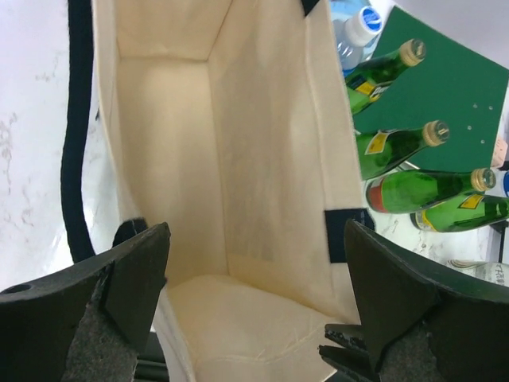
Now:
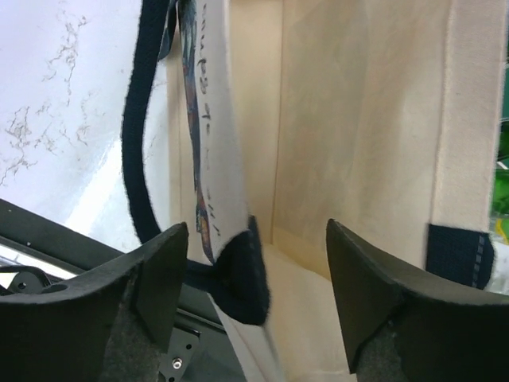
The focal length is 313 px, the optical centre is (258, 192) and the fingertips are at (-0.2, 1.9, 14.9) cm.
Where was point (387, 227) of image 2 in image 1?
[298, 223]
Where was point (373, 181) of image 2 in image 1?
[284, 189]
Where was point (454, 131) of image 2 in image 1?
[327, 135]
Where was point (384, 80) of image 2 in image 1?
[278, 108]
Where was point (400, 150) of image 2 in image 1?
[296, 157]
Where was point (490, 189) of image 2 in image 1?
[358, 174]
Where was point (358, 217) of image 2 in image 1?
[280, 222]
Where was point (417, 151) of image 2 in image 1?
[307, 155]
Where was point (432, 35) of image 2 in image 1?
[298, 69]
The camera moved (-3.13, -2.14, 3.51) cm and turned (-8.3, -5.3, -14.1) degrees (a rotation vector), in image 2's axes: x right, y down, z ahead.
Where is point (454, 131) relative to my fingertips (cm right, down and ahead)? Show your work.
In image 1: (327, 135)
Lens distortion: small
With the camera's turn undone = (327, 135) rotated by (8.3, 5.3, 14.1) degrees = (379, 108)
Disparity in x = 379 − 454 = -75 px
Pixels from centre = 379 − 258 = 121 px
Depth = (focal length × move right − pixels from centre × move ahead) ÷ disparity = (313 × (-3.13) − 121 × 3.51) ÷ (-75) = (-979.69 − 424.71) ÷ (-75) = -1404.4 ÷ (-75) = 18.7 cm
Right of the camera = (x − centre x) × depth ÷ focal length = (454 − 258) × 18.7 ÷ 313 = 11.7 cm
Down from the camera = (y − centre y) × depth ÷ focal length = (131 − 192) × 18.7 ÷ 313 = -3.6 cm
Offset = (right, down, depth) − fingertips = (11.7, -3.6, 18.7) − (-0.2, 1.9, 14.9) = (11.9, -5.5, 3.8) cm
Between the fingers? no
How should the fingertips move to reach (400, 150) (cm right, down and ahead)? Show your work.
In image 1: (296, 157)
Lens distortion: small
With the camera's turn undone = (296, 157) rotated by (8.3, 5.3, 14.1) degrees = (340, 124)
Disparity in x = 340 − 400 = -60 px
Pixels from centre = 340 − 258 = 82 px
Depth = (focal length × move right − pixels from centre × move ahead) ÷ disparity = (313 × (-3.13) − 82 × 3.51) ÷ (-60) = (-979.69 − 287.82) ÷ (-60) = -1267.51 ÷ (-60) = 21.1 cm
Right of the camera = (x − centre x) × depth ÷ focal length = (400 − 258) × 21.1 ÷ 313 = 9.6 cm
Down from the camera = (y − centre y) × depth ÷ focal length = (150 − 192) × 21.1 ÷ 313 = -2.8 cm
Offset = (right, down, depth) − fingertips = (9.6, -2.8, 21.1) − (-0.2, 1.9, 14.9) = (9.8, -4.7, 6.2) cm
Between the fingers? no
